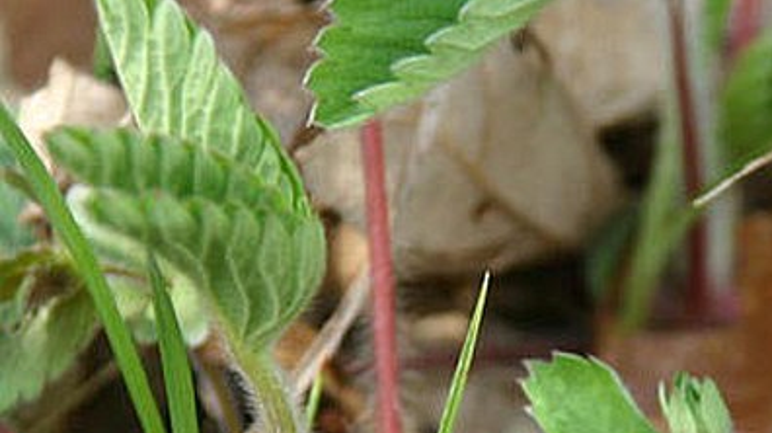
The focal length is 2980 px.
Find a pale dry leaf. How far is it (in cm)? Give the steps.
Location: (480, 170)
Edge pixels: (312, 194), (605, 158)
Apparent size = √((605 − 312)² + (194 − 158)²) = 295 px
Actual size ≈ 2.2 cm
Depth = focal length × actual size / apparent size = 2980 × 2.2 / 295 = 22.2 cm
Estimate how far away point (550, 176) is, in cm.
22.4
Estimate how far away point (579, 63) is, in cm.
23.2
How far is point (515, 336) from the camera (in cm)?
22.5
